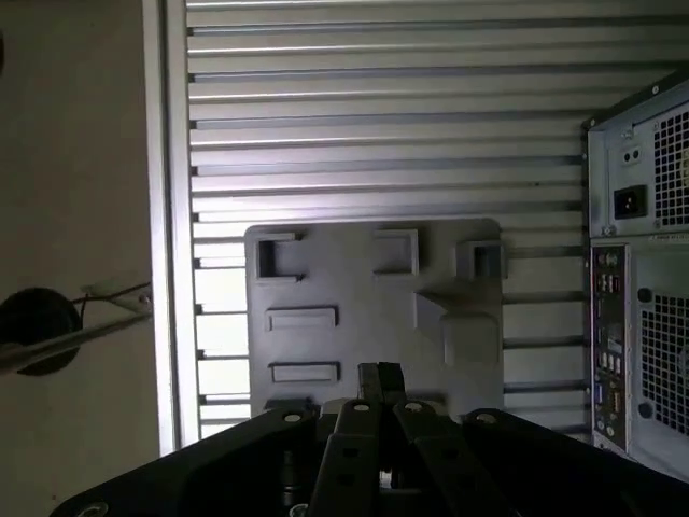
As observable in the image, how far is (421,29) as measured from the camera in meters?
0.361

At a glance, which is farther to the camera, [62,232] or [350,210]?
[62,232]

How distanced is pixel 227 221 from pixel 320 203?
8.1 centimetres

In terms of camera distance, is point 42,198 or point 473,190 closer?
point 473,190

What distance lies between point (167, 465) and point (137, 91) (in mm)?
1279

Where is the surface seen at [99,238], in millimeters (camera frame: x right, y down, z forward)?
(-669, -67, 1150)

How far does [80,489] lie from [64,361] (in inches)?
13.97

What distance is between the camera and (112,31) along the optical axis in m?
1.140

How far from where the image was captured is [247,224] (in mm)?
365

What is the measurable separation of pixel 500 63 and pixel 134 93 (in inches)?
42.78

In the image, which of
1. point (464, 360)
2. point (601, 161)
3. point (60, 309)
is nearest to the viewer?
point (464, 360)

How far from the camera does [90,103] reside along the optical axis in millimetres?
1143

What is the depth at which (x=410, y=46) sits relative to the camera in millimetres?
361

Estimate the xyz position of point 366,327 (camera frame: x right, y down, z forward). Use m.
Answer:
(0.018, 0.055, 0.359)

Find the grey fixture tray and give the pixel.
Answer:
(354, 284)

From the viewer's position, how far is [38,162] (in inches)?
45.22

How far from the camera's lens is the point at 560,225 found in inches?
14.44

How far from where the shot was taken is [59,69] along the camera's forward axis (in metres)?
1.143
